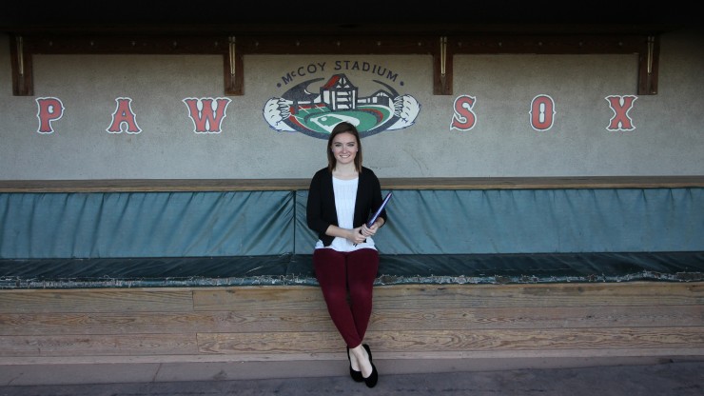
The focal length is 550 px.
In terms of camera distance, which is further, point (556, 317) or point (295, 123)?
point (295, 123)

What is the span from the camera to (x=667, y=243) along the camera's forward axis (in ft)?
10.6

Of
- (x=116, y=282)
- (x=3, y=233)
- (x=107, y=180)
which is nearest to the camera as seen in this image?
(x=116, y=282)

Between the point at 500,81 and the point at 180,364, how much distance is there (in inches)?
117

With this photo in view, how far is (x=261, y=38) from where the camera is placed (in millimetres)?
3975

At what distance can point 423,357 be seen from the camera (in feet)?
8.88

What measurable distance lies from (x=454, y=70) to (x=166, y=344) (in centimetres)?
275

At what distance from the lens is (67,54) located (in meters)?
4.02

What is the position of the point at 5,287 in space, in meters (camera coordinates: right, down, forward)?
(-1.66, 0.43, 2.65)

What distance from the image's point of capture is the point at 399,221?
3227mm

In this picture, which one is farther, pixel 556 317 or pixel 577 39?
pixel 577 39

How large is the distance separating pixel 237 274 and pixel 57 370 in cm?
93

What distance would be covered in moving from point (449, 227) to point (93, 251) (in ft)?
6.73

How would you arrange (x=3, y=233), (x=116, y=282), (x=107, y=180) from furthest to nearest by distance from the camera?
(x=107, y=180) → (x=3, y=233) → (x=116, y=282)

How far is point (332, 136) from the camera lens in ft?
8.92

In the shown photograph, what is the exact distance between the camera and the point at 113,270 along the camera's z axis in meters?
2.85

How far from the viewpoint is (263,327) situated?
2693mm

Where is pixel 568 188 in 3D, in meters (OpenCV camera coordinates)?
(1.28, -0.06, 3.29)

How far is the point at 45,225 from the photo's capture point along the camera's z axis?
3.20m

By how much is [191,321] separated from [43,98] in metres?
2.43

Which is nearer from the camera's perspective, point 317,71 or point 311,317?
point 311,317

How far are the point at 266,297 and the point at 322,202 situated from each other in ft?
1.75

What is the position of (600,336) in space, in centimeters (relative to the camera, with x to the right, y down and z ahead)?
(123, 68, 274)
